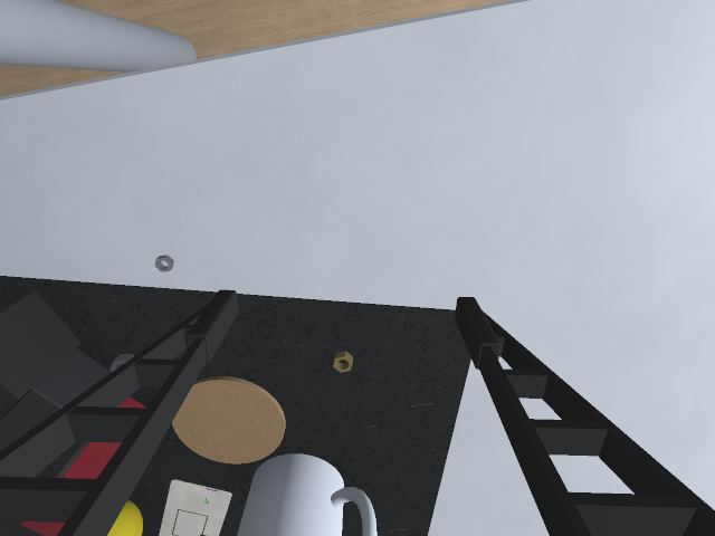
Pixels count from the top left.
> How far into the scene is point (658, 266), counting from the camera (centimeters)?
25.7 cm.
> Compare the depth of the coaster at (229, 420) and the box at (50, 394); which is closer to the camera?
The box.
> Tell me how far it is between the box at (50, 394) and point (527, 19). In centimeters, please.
35.6 cm.
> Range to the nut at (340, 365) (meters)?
0.288 m.
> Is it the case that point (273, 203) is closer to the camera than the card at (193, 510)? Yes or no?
Yes.
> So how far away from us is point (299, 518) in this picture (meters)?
0.283 m.
